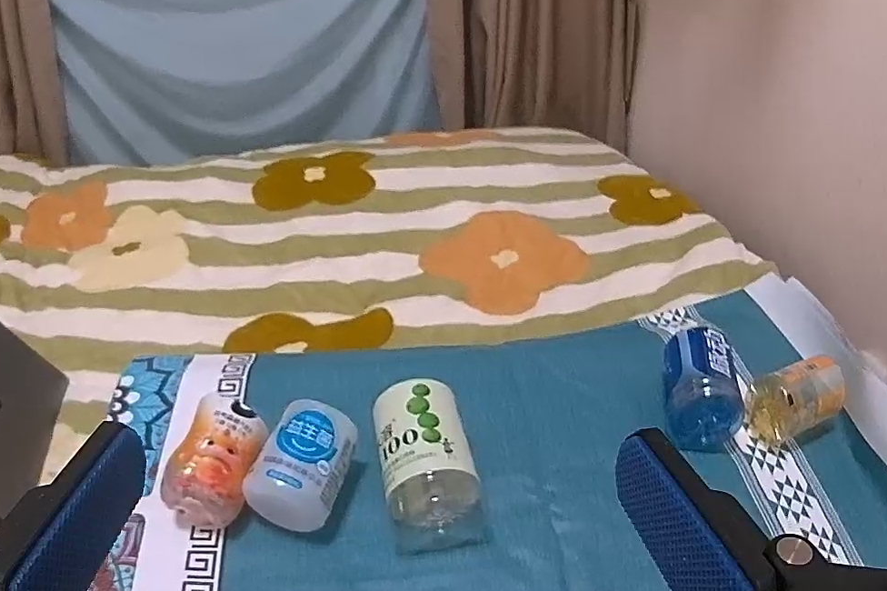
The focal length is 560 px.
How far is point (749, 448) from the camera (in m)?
0.374
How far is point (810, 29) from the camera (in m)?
0.753
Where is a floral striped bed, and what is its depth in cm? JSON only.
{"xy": [298, 240], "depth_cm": 101.7}
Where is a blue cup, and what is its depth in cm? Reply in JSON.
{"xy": [702, 385], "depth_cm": 36.7}
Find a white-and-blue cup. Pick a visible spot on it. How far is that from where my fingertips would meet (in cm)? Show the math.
Where the fingertips would meet: pixel (382, 416), depth ≈ 13.1 cm
White-and-blue cup: pixel (303, 467), depth ≈ 33.6 cm
Forward = object depth − fingertip depth = 33.6 − 13.1 = 20.5 cm
Right of the fingertips ≈ -5.1 cm
Down from the fingertips ≈ 9.0 cm
Distance = √(forward² + right² + down²) = √(20.5² + (-5.1)² + 9.0²) = 23.0 cm
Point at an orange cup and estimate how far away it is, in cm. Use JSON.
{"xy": [212, 472], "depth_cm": 33.7}
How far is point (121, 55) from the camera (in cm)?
139.9
